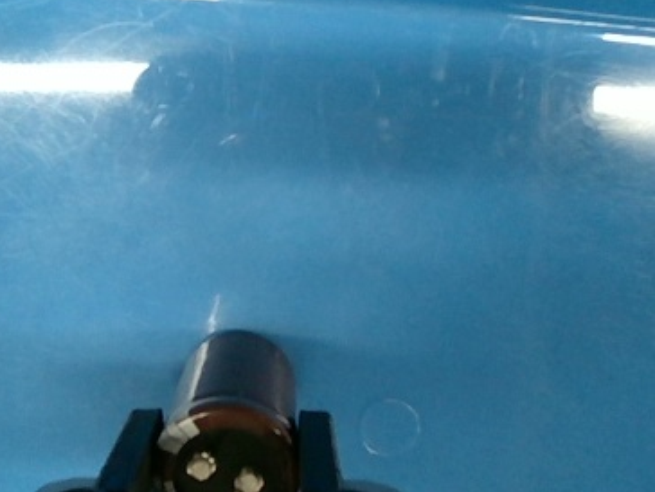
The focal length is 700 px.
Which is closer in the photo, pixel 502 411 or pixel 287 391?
pixel 287 391

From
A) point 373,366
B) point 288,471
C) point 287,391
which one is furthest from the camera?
point 373,366

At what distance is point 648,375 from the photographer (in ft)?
0.641

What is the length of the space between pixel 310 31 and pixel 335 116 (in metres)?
0.022

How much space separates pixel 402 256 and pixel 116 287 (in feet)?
0.246

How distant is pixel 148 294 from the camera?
7.12 inches

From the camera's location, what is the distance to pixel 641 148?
0.182 metres

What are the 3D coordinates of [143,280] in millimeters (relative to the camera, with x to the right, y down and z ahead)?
(-48, 9, 180)

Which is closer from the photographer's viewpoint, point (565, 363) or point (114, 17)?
point (114, 17)

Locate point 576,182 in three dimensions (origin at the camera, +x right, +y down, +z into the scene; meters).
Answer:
(0.063, -0.016, 0.183)

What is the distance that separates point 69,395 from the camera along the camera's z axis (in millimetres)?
185

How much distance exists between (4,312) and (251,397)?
0.256 feet

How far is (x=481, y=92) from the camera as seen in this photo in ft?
0.577

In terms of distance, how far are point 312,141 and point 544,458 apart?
0.354 feet

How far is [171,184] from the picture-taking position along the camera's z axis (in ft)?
0.574

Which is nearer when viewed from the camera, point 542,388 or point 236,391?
point 236,391

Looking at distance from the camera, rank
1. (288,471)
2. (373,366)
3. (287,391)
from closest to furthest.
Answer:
(288,471) → (287,391) → (373,366)

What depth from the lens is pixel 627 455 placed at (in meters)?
0.200

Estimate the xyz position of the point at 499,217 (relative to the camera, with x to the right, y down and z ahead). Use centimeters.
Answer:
(4.4, -0.8, 18.3)

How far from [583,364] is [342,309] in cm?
6.7

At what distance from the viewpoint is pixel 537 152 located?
18.0cm

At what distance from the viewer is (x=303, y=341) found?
18.7cm

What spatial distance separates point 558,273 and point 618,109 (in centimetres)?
4.4
